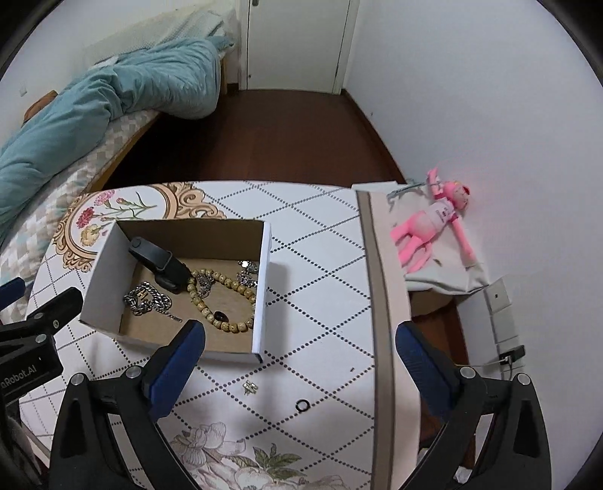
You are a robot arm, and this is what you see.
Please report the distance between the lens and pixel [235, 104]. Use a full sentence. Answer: Along the camera's viewing axis, pixel [235, 104] is 1448 mm out.
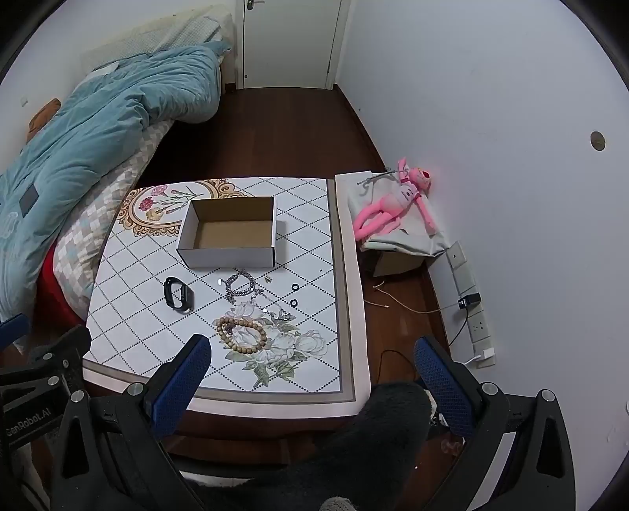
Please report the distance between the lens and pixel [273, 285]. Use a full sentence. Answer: Along the camera's viewing axis, pixel [273, 285] is 446 mm out.
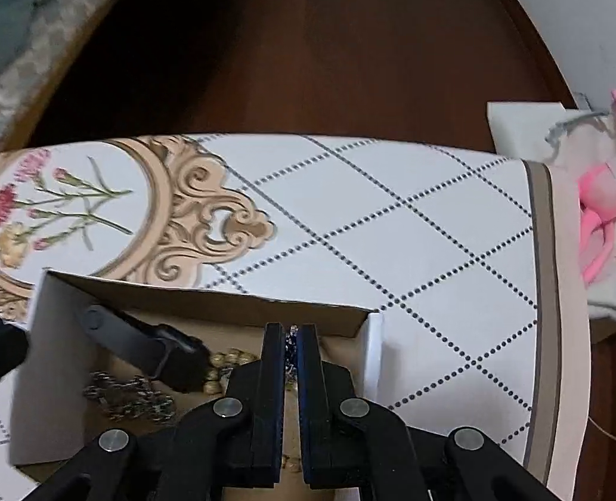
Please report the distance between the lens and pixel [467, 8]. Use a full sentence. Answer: Along the camera's viewing axis, pixel [467, 8] is 980 mm out.
